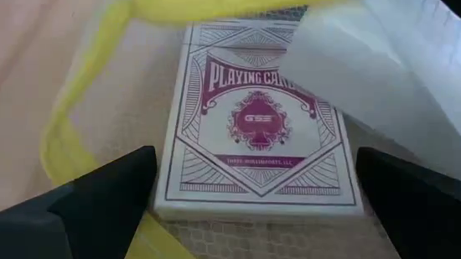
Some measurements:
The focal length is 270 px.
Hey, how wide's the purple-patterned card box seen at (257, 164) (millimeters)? Around 72mm
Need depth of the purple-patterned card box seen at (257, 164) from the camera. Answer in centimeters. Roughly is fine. Around 10cm
